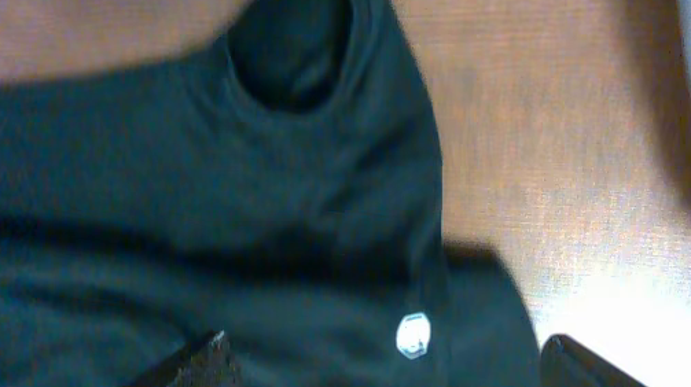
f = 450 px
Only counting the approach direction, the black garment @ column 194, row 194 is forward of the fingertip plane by 8.4 inches.
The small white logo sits 7.8 inches from the gripper's fingertips.
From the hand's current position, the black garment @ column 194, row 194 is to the left.
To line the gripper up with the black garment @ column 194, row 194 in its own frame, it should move 5.4 inches left and 2.4 inches down.
